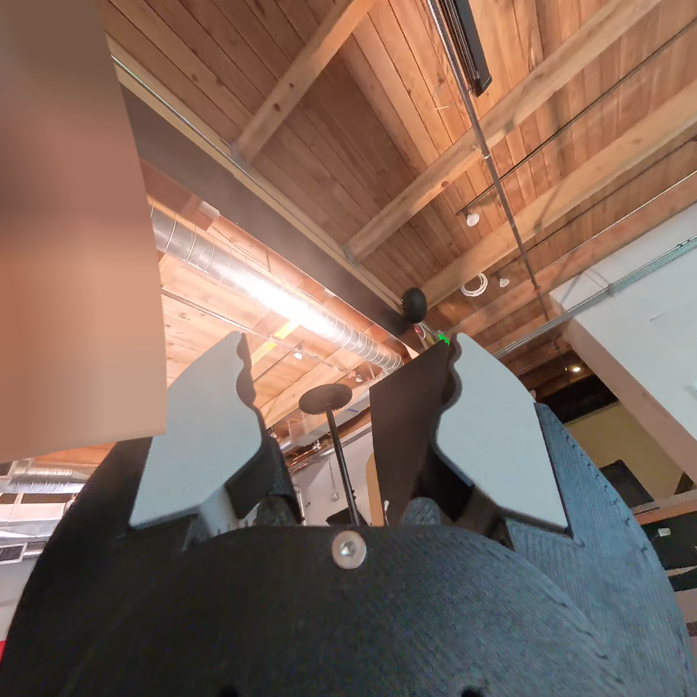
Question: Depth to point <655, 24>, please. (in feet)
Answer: approx. 7.2 feet

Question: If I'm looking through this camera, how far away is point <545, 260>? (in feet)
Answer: approx. 13.0 feet

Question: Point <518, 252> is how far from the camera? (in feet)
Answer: approx. 12.2 feet

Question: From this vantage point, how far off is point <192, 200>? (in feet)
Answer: approx. 7.0 feet

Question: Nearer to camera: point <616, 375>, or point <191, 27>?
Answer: point <191, 27>

